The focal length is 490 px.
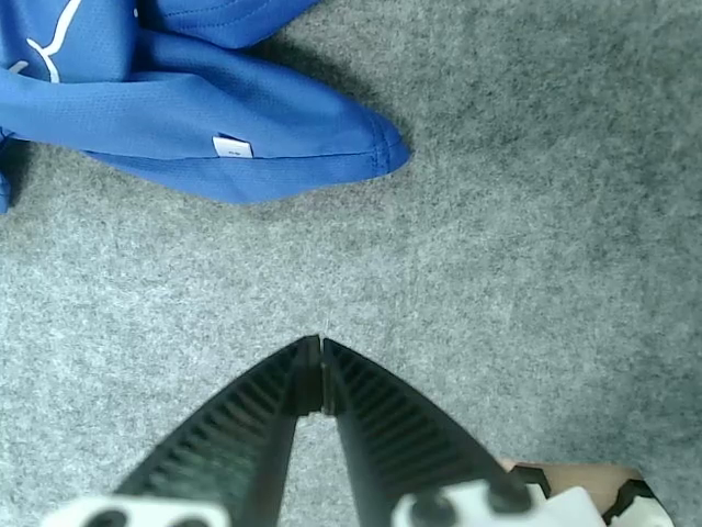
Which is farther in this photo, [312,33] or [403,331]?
[403,331]

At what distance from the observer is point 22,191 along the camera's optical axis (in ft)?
0.80

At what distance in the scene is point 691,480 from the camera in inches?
9.35

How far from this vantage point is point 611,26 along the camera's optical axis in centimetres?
19.9

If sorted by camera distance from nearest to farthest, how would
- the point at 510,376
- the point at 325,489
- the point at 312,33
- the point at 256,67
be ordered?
the point at 256,67, the point at 312,33, the point at 510,376, the point at 325,489

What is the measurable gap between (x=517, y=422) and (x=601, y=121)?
141 millimetres

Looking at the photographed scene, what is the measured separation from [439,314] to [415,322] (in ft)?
0.04

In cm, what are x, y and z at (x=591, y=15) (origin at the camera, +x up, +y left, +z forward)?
(10.0, -9.7, 19.9)

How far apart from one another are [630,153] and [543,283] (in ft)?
0.21

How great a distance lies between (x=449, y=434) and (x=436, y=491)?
0.02 meters

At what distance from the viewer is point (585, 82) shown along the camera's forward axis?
0.673 feet

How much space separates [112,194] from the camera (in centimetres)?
24.0

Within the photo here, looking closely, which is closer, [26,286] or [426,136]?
[426,136]

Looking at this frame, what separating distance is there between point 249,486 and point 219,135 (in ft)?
0.46

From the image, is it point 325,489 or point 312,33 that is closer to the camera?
point 312,33

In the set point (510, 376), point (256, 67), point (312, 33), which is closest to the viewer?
point (256, 67)

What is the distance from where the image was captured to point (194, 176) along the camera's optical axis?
21.0 centimetres

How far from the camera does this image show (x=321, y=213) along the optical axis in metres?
0.23

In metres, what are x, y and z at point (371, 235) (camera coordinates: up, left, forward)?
(0.014, -0.010, 0.229)

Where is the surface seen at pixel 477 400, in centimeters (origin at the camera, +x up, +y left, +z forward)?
(-6.5, -6.1, 23.9)

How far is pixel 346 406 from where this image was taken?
108 millimetres

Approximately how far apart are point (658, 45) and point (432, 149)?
0.320ft

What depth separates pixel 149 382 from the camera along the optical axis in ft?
0.86
